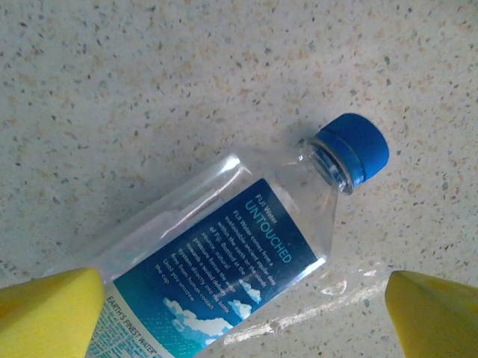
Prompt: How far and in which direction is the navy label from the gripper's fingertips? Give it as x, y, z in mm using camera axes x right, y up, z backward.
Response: -7, 4, -6

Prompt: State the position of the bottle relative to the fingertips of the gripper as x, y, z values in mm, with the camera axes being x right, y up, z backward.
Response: -13, 8, -5

